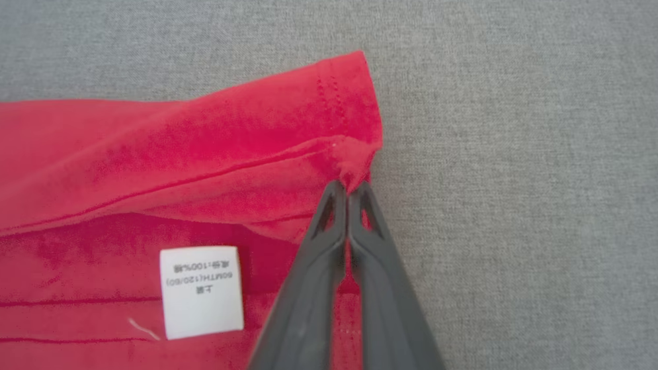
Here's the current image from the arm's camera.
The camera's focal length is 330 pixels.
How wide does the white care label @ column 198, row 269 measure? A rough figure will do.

Around 3 centimetres.

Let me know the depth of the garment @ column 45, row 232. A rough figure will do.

Around 12 centimetres.

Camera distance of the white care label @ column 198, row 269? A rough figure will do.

Around 11 centimetres.

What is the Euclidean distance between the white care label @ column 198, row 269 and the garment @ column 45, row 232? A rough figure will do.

Around 7 centimetres.

